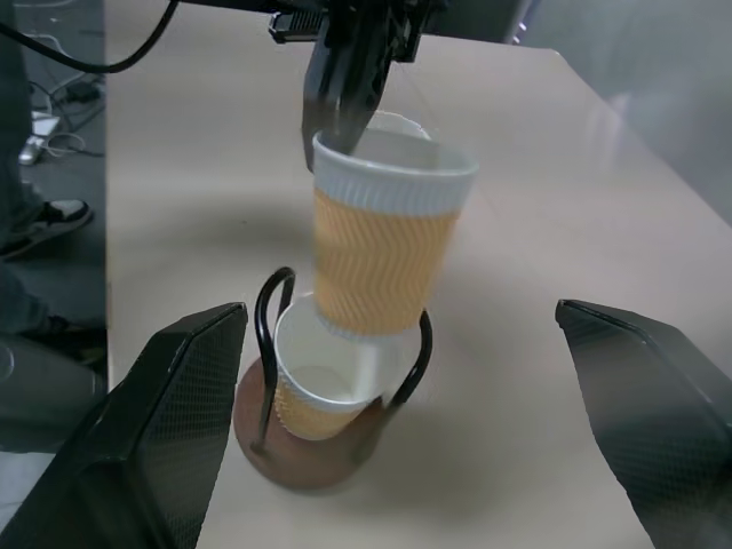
What is the distance between the camera and the held cup at (x=383, y=257) (inches)?
6.9
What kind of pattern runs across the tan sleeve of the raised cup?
Wavy ridges
How far into the scene is point (x=355, y=142), counting from the camera (inches)?
7.7
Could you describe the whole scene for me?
A black gripper holds a paper cup by its rim above another cup that sits in a brown-based holder with curved dark arms on a pale tabletop. Two dark gripper fingers frame the view at the lower left and right. Off the table's left side, there are cables on the floor and part of a person's leg and shoe.
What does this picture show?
It shows a black gripper holding a paper cup over another cup in a holder on a light-coloured table.
